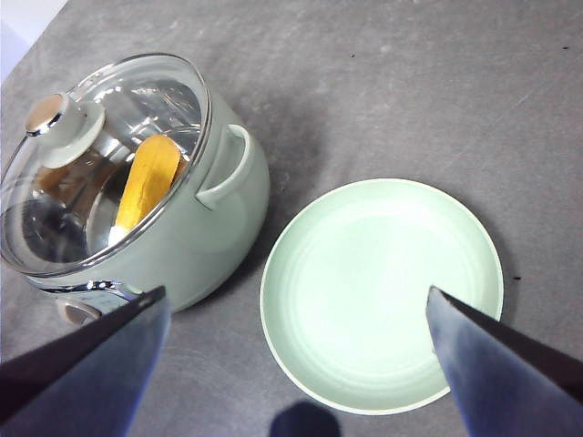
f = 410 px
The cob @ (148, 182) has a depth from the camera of 41.8 cm.
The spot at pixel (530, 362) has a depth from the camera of 8.6 cm.
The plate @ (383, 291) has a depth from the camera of 35.5 cm.
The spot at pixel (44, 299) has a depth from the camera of 51.9 cm.
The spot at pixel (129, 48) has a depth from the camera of 74.8 cm.
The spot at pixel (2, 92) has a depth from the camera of 87.9 cm.
